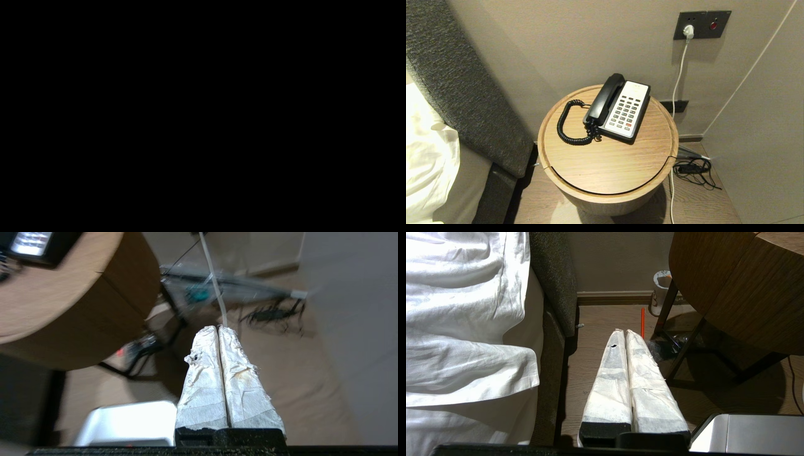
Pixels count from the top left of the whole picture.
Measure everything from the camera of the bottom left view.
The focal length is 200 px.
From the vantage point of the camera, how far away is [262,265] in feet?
2.731

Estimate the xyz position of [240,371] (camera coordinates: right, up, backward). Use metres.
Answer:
(0.019, -0.012, -0.089)

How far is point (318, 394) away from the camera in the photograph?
0.662 m

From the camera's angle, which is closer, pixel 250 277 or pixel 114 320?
pixel 114 320

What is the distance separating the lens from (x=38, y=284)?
0.363 metres

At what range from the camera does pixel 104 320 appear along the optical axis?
37.0 centimetres

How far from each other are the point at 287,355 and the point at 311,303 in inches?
8.35

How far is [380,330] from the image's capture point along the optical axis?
412mm

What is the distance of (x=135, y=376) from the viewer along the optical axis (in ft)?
2.969

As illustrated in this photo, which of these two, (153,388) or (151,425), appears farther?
(153,388)

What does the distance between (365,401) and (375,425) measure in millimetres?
61

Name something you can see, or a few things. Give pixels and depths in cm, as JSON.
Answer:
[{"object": "phone", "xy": [30, 244], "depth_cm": 35.3}]

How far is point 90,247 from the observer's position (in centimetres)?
35.4

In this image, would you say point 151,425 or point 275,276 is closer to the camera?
point 151,425

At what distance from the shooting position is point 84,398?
940 mm

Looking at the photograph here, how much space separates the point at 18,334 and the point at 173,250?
617 mm

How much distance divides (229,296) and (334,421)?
59.2 cm

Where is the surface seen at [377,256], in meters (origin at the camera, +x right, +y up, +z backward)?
(0.347, 0.169, -0.380)
